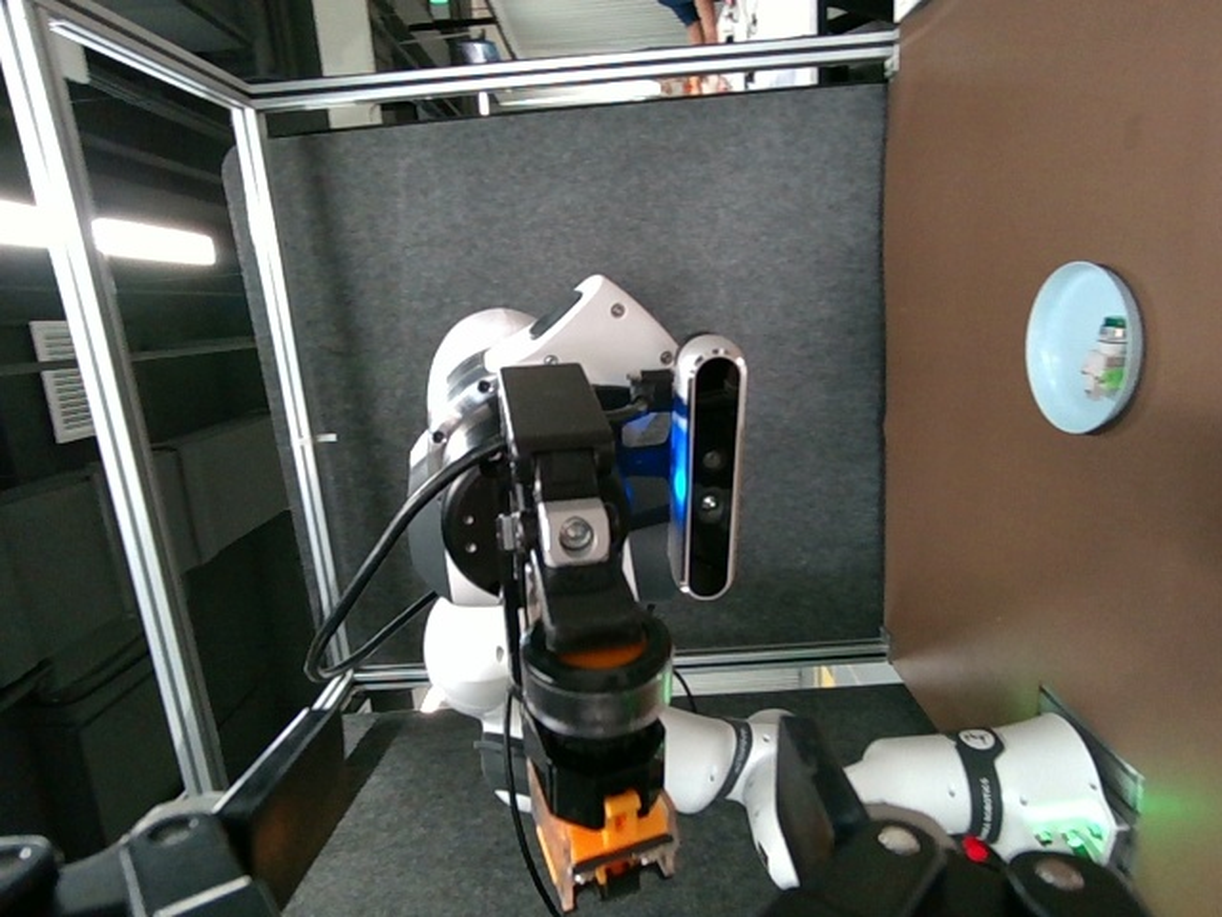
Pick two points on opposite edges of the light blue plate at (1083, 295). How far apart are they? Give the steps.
Actual size: about 18.0 cm
Opposite edges: (1084, 262), (1084, 432)
Size in pixels = 432 - 262 = 170 px
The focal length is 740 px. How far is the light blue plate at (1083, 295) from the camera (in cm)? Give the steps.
Distance = focal length * actual size / size in pixels = 740 * 18.0 / 170 = 78.4 cm
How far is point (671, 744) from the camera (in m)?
0.804
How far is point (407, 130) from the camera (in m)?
1.435
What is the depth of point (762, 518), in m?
1.591
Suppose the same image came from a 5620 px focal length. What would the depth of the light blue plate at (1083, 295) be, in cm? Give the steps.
Distance = focal length * actual size / size in pixels = 5620 * 18.0 / 170 = 595.1 cm
